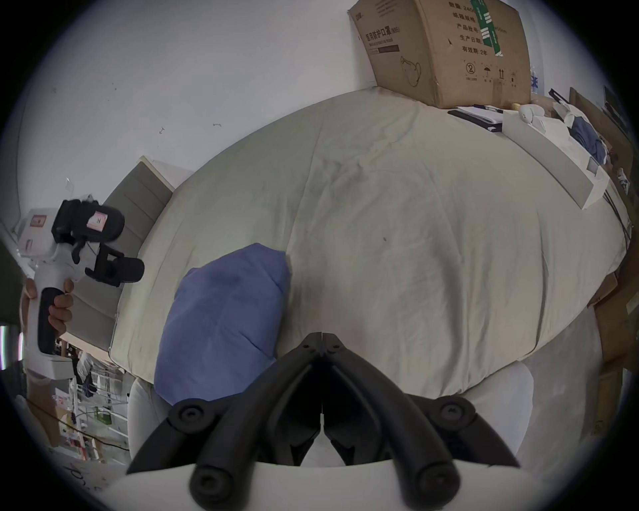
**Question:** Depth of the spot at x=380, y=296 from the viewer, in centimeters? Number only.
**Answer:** 18.9

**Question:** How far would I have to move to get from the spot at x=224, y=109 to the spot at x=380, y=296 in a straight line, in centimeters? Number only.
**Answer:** 118.8

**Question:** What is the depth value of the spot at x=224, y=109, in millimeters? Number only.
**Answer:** 759

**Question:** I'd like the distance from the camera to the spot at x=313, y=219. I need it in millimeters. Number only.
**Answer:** 285

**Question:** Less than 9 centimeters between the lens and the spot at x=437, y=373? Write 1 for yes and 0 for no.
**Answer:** 0

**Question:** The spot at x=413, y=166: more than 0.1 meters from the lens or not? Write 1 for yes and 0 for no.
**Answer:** 1

